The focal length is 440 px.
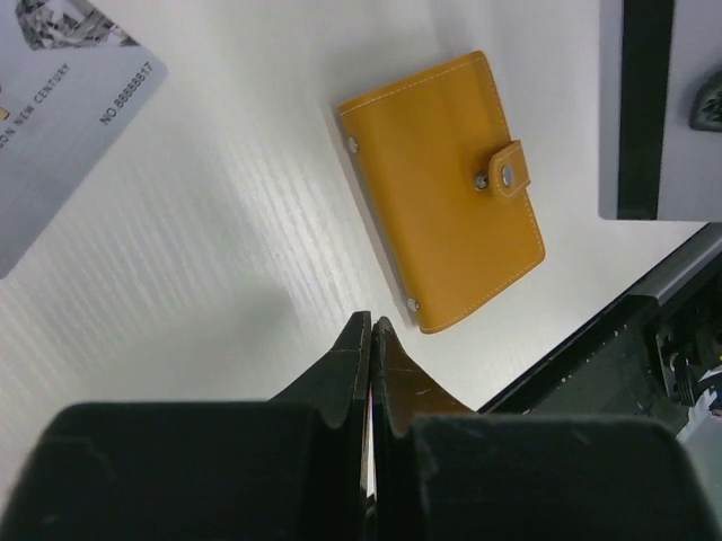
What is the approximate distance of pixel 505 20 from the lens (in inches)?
8.51

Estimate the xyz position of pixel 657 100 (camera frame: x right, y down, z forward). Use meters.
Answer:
(0.089, -0.052, 0.133)

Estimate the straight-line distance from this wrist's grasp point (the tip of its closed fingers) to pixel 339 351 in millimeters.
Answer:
41

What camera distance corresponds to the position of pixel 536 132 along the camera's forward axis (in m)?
0.234

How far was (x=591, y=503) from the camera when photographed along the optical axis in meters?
0.029

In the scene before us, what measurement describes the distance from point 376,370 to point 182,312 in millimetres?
90

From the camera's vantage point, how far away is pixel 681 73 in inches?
4.98

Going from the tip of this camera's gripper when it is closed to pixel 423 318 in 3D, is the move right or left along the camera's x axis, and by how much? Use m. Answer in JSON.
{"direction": "right", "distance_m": 0.024}

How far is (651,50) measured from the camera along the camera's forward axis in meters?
0.127

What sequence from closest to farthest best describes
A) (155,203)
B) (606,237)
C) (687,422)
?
(155,203), (606,237), (687,422)

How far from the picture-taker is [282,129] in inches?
6.58

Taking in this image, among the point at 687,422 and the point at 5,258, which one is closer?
the point at 5,258

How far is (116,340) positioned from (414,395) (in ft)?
0.371

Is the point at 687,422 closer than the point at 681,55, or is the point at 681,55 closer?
the point at 681,55

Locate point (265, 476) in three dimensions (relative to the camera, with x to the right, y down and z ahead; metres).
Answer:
(-0.007, 0.015, 0.031)

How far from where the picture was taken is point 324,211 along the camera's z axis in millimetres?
179

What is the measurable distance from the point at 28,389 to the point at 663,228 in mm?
364

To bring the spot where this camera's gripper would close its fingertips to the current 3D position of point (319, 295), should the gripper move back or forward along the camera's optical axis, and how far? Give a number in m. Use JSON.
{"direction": "forward", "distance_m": 0.033}

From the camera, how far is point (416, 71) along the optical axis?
19.4 cm

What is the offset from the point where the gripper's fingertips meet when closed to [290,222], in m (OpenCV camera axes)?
(-0.031, -0.038, 0.023)

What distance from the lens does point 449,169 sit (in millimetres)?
189

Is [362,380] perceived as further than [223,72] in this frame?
No

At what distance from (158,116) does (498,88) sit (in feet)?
0.517

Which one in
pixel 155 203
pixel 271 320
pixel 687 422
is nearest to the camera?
pixel 155 203

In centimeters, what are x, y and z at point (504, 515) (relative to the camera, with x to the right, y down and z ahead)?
(0.9, 1.6, 2.9)

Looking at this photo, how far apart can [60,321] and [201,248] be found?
0.160 feet
